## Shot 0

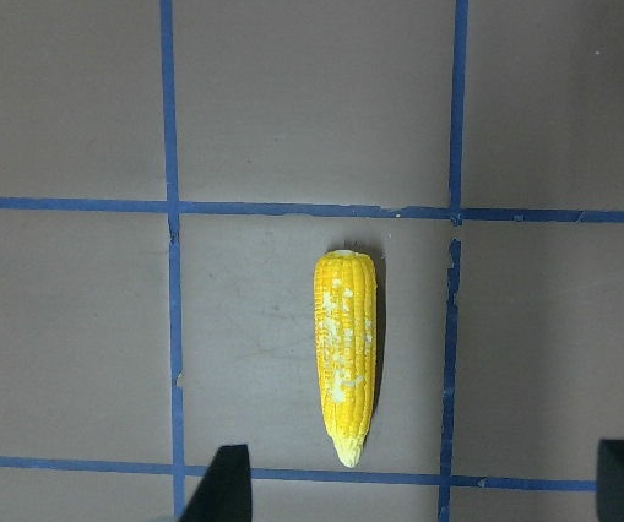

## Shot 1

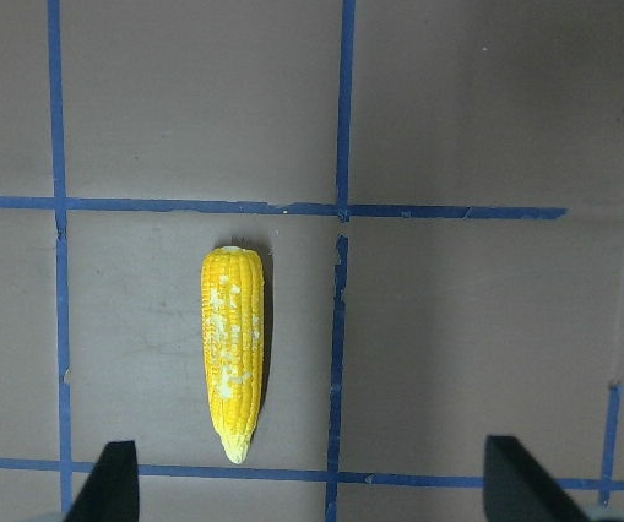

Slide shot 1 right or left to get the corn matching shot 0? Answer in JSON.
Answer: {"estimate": "right"}
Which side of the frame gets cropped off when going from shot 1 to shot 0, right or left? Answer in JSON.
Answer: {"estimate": "right"}
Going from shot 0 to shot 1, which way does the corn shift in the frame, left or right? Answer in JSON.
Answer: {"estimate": "left"}
